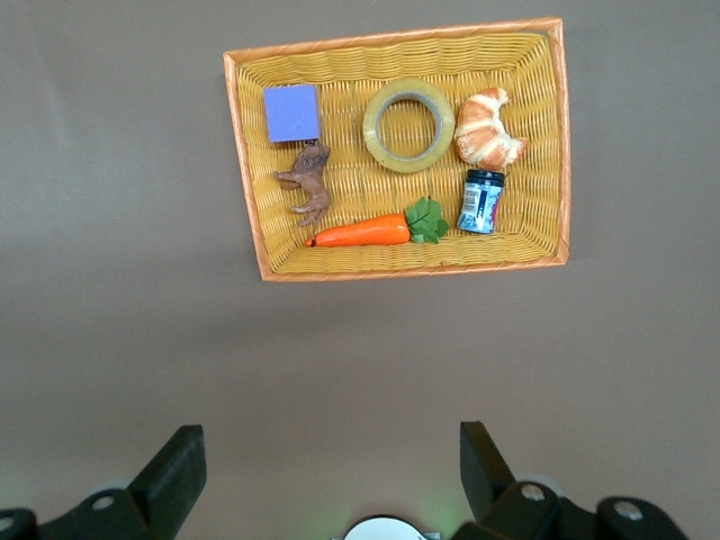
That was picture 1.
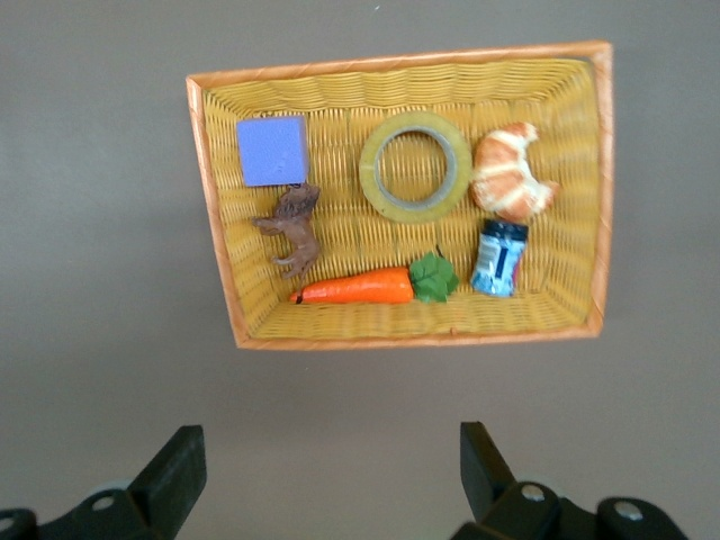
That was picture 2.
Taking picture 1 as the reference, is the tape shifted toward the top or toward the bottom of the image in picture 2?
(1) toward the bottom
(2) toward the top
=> (1)
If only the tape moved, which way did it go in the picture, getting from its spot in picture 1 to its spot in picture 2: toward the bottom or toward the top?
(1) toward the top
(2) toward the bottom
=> (2)
